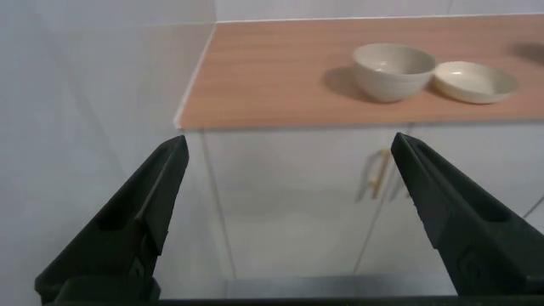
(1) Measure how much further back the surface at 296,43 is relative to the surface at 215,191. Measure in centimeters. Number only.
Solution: 14.1
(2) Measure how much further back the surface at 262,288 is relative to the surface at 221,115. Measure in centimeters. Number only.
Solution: 53.7
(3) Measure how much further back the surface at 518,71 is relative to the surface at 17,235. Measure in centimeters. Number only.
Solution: 43.2
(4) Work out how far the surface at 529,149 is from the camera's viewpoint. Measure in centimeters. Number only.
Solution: 55.7
